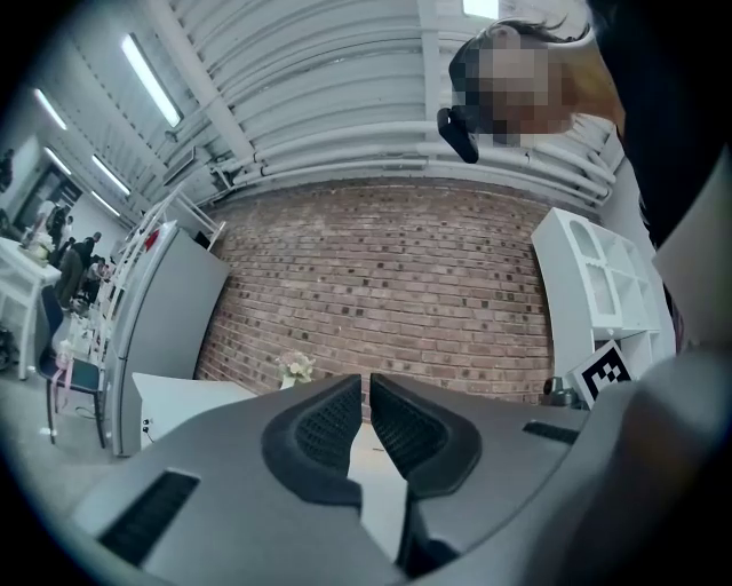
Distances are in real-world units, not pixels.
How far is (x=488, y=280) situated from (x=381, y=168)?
136.9 centimetres

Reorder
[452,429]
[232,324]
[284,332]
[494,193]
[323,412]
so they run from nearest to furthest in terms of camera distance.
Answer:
[452,429] < [323,412] < [284,332] < [232,324] < [494,193]

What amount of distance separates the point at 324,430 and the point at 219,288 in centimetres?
152.1

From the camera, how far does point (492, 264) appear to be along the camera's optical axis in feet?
3.031

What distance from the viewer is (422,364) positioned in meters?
0.785

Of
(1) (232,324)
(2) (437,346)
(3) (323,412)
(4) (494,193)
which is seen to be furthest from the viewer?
(4) (494,193)

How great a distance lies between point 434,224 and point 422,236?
0.140 metres

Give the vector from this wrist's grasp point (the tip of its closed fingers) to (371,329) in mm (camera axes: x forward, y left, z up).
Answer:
(788, -23, -144)

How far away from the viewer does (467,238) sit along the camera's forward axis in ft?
3.358

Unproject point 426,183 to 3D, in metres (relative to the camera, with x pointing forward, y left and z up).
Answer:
(1.309, -0.526, 0.935)

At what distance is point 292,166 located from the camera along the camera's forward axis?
53.28 inches

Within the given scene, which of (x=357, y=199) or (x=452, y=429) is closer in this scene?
(x=452, y=429)

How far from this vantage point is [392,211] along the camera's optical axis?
48.13 inches

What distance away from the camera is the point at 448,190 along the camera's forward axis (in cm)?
123.6

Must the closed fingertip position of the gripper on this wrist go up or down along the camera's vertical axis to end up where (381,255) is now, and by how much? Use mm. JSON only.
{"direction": "up", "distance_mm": 280}

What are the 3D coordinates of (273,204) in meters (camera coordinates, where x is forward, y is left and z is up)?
(1.565, 0.947, 0.909)

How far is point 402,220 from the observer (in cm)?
117.0

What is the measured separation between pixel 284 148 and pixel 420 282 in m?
1.643

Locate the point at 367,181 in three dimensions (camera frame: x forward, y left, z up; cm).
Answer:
(144.2, -2.3, 102.1)

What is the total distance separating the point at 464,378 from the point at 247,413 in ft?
3.058

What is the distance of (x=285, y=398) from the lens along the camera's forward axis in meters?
0.068

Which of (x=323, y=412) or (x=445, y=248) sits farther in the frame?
(x=445, y=248)

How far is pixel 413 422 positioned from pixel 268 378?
1.099 m

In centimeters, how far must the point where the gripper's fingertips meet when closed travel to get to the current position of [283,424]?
7.1

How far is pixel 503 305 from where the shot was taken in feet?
2.689

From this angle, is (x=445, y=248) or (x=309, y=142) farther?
(x=309, y=142)

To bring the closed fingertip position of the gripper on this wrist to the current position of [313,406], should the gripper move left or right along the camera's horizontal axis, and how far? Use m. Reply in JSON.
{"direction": "left", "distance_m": 0.029}
